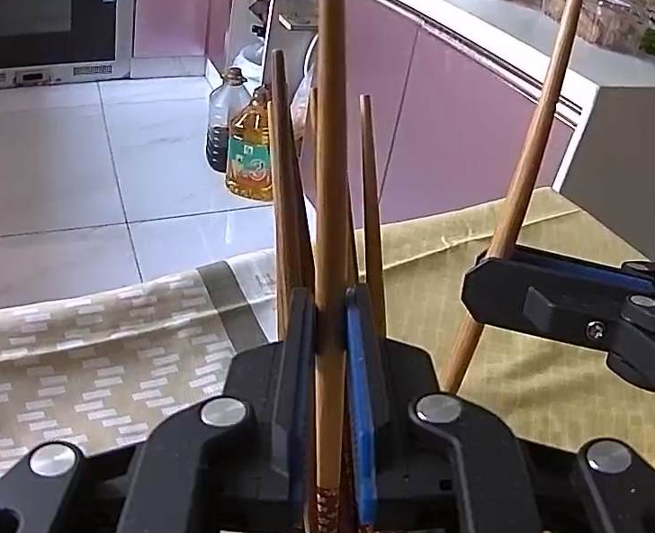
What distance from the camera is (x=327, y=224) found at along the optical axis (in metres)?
0.114

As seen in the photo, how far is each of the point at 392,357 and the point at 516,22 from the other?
90.9cm

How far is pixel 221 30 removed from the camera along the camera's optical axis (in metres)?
2.135

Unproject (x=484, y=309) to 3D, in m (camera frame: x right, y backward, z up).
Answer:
(0.044, -0.152, -0.013)

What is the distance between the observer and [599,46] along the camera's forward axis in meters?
0.829

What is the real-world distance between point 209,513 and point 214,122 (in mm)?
1775

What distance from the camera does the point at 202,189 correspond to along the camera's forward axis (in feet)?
5.664

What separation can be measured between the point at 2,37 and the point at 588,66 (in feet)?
7.107

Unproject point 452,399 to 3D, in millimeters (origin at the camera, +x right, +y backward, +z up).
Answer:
(20, -87, -22)

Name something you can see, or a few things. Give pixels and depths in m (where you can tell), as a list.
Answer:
- tiled kitchen floor (35,173): 1.619 m
- wooden chopstick (329,155)

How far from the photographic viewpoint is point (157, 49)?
2.206 metres

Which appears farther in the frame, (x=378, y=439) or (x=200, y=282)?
(x=200, y=282)

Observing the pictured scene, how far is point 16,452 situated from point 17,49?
2233 millimetres

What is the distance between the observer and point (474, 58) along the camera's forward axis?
2.789ft

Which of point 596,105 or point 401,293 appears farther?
point 596,105

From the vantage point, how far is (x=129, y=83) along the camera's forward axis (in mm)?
2201

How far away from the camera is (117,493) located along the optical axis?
0.074 meters
